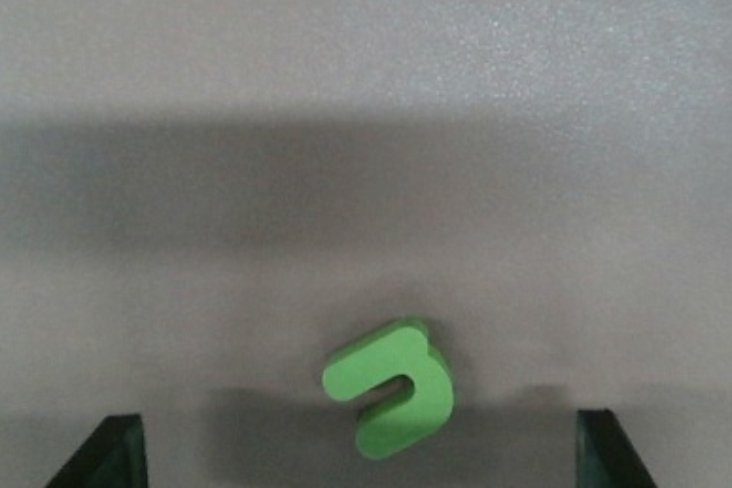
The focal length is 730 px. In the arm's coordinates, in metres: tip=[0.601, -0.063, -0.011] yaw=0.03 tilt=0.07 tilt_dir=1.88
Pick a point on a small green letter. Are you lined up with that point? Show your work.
Small green letter: pixel (396, 352)
Going straight down, the gripper lands at: (362, 424)
Gap right in the picture ≈ 0.009 m
Gap up in the picture ≈ 0.021 m
Picture right, in the arm's axes = (cos(yaw), sin(yaw)) = (cos(0.03), sin(0.03)) = (1.000, 0.030)
Picture up, in the arm's axes = (-sin(yaw), cos(yaw)) = (-0.030, 1.000)
Move = gap right × picture right + gap up × picture up = 0.009 × (1.000, 0.030) + 0.021 × (-0.030, 1.000) = (0.008, 0.021) m
Goal = tip + move = (0.601, -0.063) + (0.008, 0.021) = (0.609, -0.042) m
Length of the move = √(0.008² + 0.021²) = 0.022 m
Lined up (within 0.02 m)? 0.022 ≥ 0.02, so no
